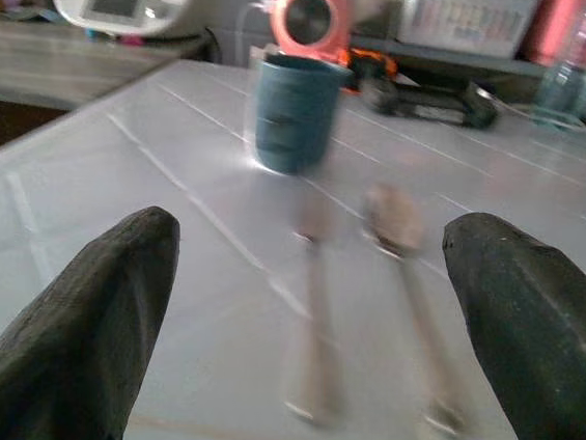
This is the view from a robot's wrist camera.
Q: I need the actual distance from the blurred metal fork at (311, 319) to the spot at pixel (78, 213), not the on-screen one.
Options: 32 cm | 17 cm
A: 17 cm
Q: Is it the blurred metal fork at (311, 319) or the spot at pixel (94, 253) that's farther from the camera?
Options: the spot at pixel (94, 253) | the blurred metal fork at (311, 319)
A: the blurred metal fork at (311, 319)
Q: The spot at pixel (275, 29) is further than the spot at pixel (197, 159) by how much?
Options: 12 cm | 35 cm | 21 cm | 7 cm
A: 35 cm
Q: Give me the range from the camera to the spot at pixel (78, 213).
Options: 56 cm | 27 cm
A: 27 cm
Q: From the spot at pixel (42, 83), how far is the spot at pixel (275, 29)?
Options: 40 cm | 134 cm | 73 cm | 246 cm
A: 40 cm
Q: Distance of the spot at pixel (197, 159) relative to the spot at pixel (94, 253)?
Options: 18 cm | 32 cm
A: 32 cm
